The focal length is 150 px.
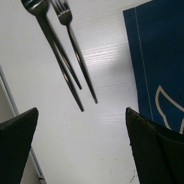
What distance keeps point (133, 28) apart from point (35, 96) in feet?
0.835

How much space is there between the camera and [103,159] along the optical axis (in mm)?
345

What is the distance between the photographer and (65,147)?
1.227ft

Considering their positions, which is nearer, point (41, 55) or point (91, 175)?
point (41, 55)

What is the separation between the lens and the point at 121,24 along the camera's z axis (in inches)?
9.61

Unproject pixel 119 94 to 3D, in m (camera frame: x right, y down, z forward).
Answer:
(0.051, 0.004, 0.282)

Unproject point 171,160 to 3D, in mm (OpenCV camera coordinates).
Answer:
(37, 32, 70)

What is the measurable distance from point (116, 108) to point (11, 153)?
0.220 meters

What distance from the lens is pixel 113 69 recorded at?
271mm

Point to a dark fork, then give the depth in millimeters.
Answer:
(75, 50), 276 millimeters

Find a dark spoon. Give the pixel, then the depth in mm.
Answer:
(49, 36), 287 mm

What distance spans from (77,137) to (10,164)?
0.261m

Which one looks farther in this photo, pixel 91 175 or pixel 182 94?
pixel 91 175

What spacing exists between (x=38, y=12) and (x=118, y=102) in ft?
0.735

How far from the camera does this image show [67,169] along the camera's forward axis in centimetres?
39.8

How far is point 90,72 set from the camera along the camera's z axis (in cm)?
28.7

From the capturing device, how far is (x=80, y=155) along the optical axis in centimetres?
36.4

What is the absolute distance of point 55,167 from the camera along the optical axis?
41.3 centimetres

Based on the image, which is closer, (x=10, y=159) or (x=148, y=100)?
(x=10, y=159)
